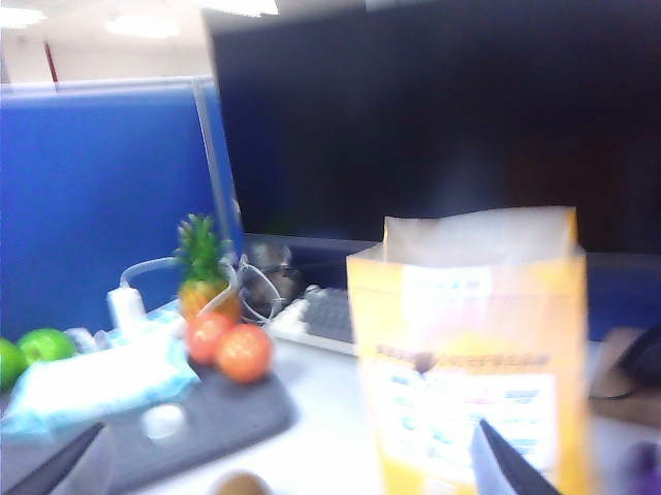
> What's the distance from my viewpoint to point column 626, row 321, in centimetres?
64.0 cm
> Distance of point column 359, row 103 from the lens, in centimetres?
61.3 cm
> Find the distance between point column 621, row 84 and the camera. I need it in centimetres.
45.4 cm
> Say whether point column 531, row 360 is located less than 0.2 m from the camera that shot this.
No
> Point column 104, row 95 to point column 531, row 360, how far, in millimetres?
850 mm
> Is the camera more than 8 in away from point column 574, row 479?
Yes
